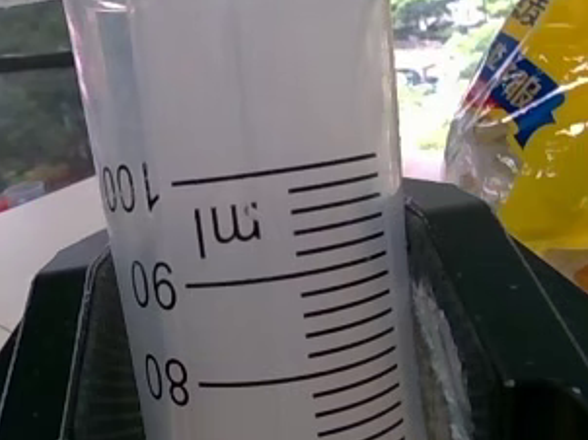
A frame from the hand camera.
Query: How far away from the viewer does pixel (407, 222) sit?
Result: about 8.7 cm
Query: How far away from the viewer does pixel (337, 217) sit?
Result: about 7.8 cm
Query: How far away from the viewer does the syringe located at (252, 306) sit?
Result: about 7.6 cm
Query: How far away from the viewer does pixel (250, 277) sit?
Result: about 7.6 cm
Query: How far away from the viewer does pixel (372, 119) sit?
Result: about 8.1 cm
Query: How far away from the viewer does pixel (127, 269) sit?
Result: about 8.0 cm
